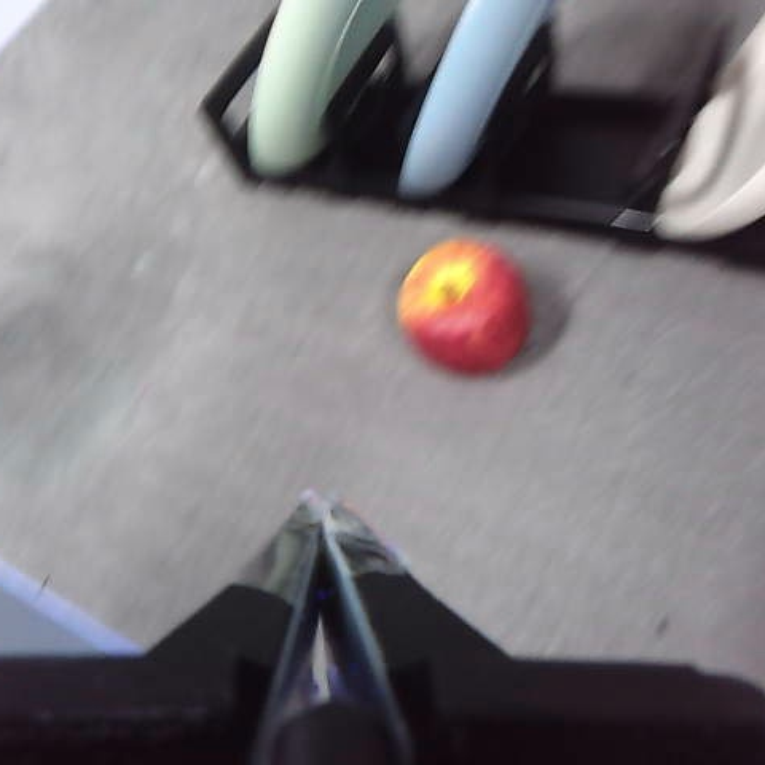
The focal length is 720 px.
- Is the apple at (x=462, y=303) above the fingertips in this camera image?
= yes
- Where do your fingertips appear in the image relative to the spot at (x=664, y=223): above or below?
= below
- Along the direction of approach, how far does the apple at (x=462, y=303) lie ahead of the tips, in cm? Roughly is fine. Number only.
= 25
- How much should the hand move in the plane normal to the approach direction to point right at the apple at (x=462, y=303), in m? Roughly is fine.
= right 0.07, then down 0.03
